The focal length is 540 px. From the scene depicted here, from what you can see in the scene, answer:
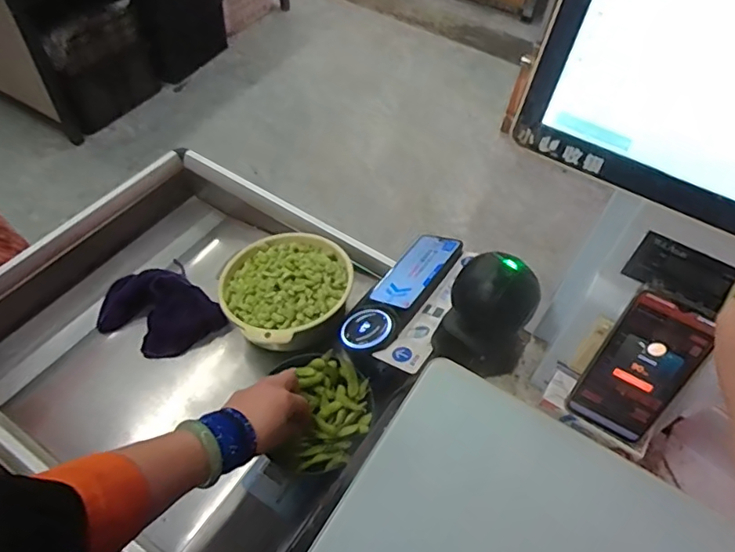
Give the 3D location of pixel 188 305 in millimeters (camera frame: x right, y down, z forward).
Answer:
(-279, 46, 846)

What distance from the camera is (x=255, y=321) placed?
2.510 ft

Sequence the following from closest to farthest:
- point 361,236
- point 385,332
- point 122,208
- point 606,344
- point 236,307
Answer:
point 606,344, point 385,332, point 236,307, point 122,208, point 361,236

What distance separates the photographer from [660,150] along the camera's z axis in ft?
1.25

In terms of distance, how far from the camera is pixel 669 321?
470mm

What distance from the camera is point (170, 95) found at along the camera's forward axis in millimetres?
2629

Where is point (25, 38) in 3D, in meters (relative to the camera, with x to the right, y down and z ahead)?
(-1.189, -0.824, 1.886)

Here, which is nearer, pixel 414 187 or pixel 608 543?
pixel 608 543

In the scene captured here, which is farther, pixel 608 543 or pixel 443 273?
pixel 443 273

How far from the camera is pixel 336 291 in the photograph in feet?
2.61

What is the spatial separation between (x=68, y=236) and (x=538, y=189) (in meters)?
1.95

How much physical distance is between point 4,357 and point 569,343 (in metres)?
0.84

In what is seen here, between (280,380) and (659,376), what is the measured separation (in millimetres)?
394

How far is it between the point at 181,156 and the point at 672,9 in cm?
86.9

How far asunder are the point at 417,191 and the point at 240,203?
51.66 inches

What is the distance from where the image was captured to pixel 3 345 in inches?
33.80

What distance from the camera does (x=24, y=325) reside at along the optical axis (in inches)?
34.56

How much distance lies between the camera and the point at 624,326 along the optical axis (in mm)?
490

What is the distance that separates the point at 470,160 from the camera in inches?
96.68

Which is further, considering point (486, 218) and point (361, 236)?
point (486, 218)

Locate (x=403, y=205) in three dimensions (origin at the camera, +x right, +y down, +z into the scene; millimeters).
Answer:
(148, -291, 2251)

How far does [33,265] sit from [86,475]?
1.796ft

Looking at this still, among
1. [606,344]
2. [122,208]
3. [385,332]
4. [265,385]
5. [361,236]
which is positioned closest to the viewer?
[606,344]
